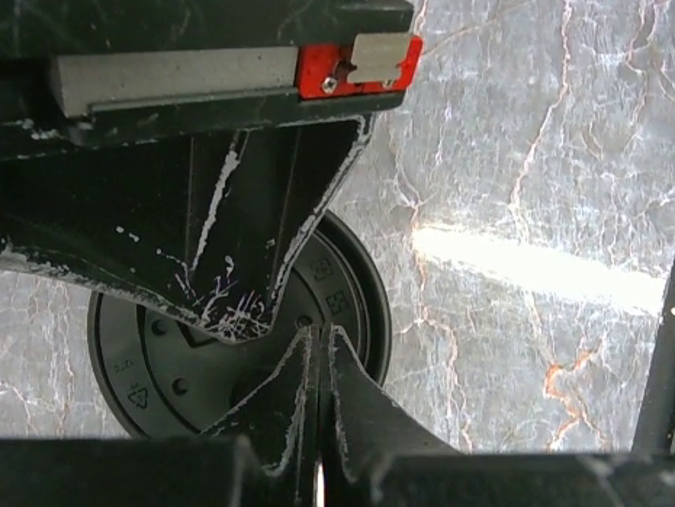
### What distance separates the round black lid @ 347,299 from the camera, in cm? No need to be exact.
It's 16 centimeters away.

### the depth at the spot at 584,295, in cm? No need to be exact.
25 centimeters, roughly.

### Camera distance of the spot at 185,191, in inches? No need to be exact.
Roughly 4 inches from the viewpoint.

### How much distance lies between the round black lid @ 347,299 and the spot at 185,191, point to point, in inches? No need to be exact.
They're about 3 inches apart.

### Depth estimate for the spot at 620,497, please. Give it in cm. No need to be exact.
Roughly 3 centimeters from the viewpoint.

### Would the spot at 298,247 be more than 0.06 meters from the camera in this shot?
yes

